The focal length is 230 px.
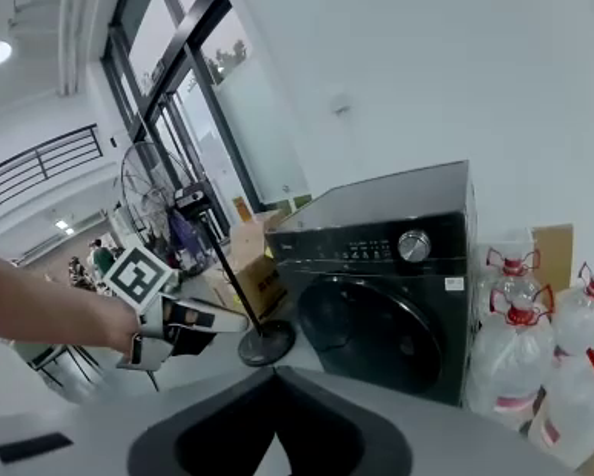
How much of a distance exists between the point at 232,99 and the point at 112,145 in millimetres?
3098

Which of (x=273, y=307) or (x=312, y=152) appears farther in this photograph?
(x=273, y=307)

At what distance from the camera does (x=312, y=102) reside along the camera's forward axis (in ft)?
3.996

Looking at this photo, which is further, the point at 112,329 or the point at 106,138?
the point at 106,138

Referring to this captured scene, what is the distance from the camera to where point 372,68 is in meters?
0.956

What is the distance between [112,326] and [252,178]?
2.116 metres

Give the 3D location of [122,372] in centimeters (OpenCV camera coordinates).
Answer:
(-157.0, 120.6, 155.7)

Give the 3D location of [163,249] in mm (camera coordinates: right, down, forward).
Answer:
(-2041, 155, 3214)

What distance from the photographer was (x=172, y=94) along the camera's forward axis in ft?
7.488

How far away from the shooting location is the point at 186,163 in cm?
274.7

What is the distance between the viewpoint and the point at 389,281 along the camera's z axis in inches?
20.91

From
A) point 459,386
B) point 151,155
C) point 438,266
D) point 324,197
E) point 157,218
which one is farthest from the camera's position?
point 151,155

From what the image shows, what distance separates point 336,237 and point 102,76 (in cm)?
517.2

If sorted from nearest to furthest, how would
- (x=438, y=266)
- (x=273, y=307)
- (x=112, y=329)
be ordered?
(x=112, y=329) < (x=438, y=266) < (x=273, y=307)

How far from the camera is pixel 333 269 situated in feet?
2.042

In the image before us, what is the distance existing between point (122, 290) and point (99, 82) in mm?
5112

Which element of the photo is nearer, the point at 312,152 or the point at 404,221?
the point at 404,221

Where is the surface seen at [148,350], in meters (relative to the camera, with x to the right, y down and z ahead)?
(-0.185, 0.140, 0.236)

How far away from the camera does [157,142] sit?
2.916 meters

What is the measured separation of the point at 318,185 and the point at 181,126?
2102 millimetres

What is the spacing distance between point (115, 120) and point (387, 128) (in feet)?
14.537

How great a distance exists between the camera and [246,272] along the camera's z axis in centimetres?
159.3

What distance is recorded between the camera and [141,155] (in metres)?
3.497
